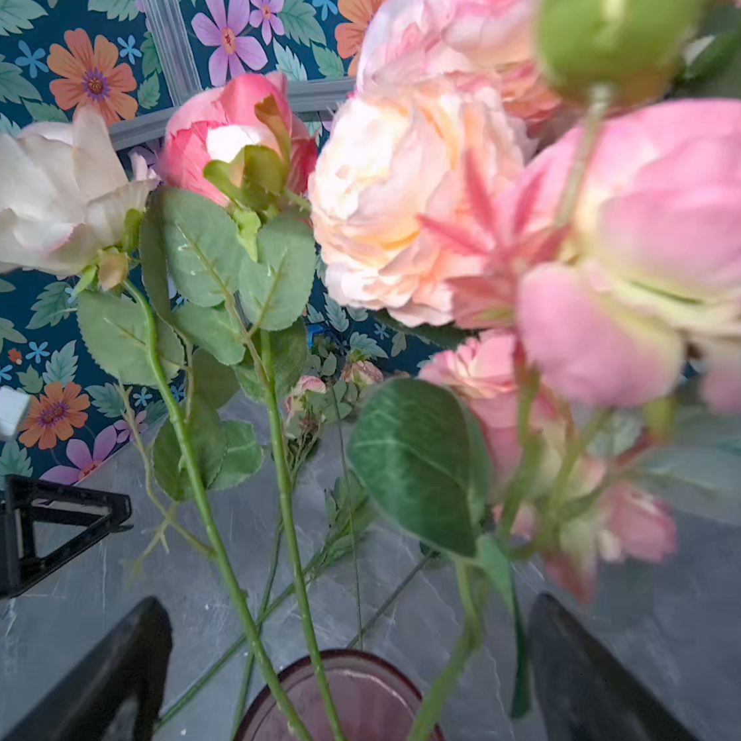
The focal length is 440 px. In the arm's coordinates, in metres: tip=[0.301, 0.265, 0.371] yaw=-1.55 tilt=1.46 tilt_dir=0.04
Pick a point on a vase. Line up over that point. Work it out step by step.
Vase: at (377, 697)
Spot straight below the gripper: below the image
Gap right in the image ≈ -0.003 m
Gap up in the image ≈ 0.047 m
Image right, in the arm's axes = (cos(yaw), sin(yaw)) = (cos(-1.55), sin(-1.55)) = (0.021, -1.000)
Image up, in the arm's axes = (-sin(yaw), cos(yaw)) = (1.000, 0.021)
Move = gap right * image right + gap up * image up = -0.003 * (0.021, -1.000) + 0.047 * (1.000, 0.021) = (0.047, 0.004) m
Target = tip + move = (0.301, 0.265) + (0.047, 0.004) = (0.348, 0.269) m
Distance to move = sqrt(0.047^2 + 0.004^2) = 0.047 m
Lined up to begin with (within 0.02 m)? 0.047 >= 0.02, so no
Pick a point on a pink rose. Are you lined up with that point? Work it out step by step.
Pink rose: at (214, 126)
Spot straight below the gripper: below the image
Gap right in the image ≈ -0.041 m
Gap up in the image ≈ 0.159 m
Image right, in the arm's axes = (cos(yaw), sin(yaw)) = (cos(-1.55), sin(-1.55)) = (0.021, -1.000)
Image up, in the arm's axes = (-sin(yaw), cos(yaw)) = (1.000, 0.021)
Move = gap right * image right + gap up * image up = -0.041 * (0.021, -1.000) + 0.159 * (1.000, 0.021) = (0.158, 0.044) m
Target = tip + move = (0.301, 0.265) + (0.158, 0.044) = (0.459, 0.309) m
Distance to move = sqrt(0.158^2 + 0.044^2) = 0.164 m
Lined up (within 0.02 m)? 0.164 >= 0.02, so no
